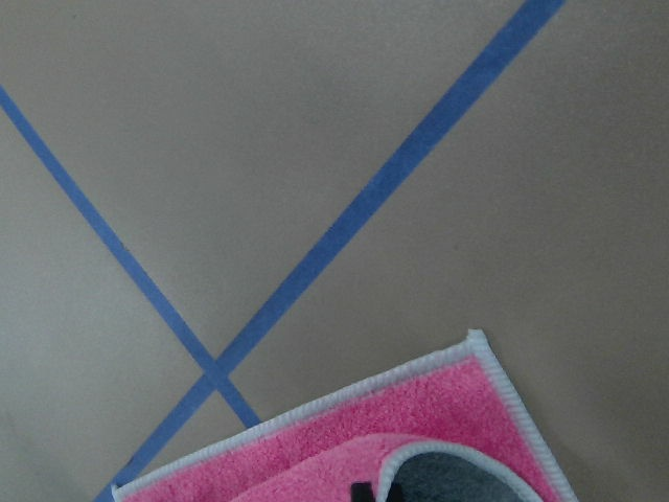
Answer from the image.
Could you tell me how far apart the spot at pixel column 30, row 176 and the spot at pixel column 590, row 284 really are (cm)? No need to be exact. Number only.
30
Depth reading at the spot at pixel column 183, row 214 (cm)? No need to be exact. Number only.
24
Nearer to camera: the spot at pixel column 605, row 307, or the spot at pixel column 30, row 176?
spot at pixel column 605, row 307
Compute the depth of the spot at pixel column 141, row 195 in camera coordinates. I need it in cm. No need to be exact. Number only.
25
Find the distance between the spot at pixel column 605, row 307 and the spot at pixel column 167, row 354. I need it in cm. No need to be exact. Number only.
20
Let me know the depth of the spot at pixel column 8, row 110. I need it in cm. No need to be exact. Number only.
29
